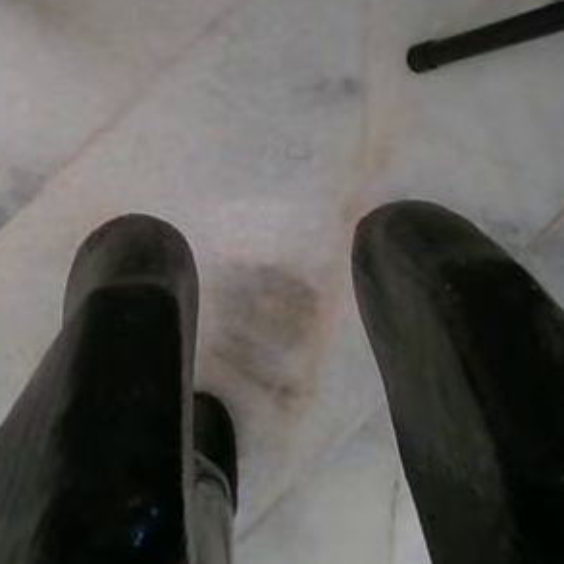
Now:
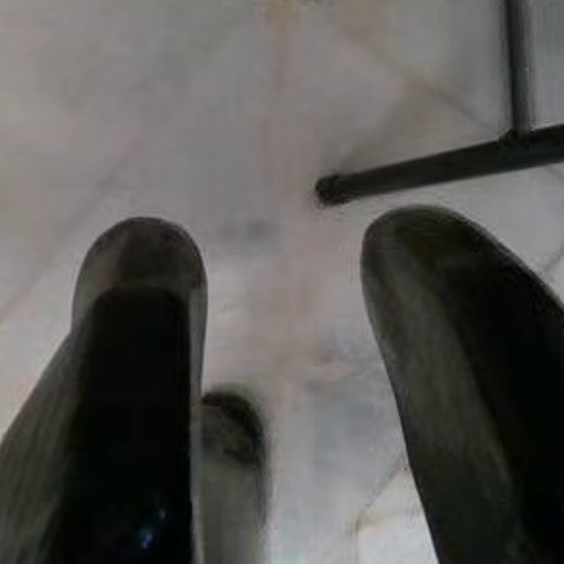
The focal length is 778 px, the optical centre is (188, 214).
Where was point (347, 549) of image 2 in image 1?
hidden
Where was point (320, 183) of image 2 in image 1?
[412, 50]
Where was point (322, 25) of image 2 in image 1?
out of view
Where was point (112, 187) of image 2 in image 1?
[213, 31]
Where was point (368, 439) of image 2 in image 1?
hidden
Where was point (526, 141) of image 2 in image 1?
out of view
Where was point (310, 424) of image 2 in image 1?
hidden
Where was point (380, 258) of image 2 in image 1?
on the gripper
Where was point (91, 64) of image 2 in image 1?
out of view
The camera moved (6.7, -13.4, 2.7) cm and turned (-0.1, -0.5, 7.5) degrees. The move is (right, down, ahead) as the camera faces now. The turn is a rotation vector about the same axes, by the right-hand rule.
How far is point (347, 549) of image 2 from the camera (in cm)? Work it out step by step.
Match in image 1: hidden, so can't triangulate
Depth ≈ 59.5 cm
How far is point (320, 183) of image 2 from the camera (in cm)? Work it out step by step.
Match in image 1: (412, 50)
Lens distortion: small
With the camera's turn undone = (412, 50) rotated by (0.1, 0.5, -7.5) degrees = (396, 20)
Parallax in y = 20 - 183 = -163 px
Pixels from centre = 20 - 214 = -194 px
Depth = (focal length × move down - pixels from centre × move ahead) / parallax = (778 × (-13.4) - (-194) × 2.7) / (-163) = (-10425.2 - (-523.8)) / (-163) = -9901.4 / (-163) = 60.7 cm
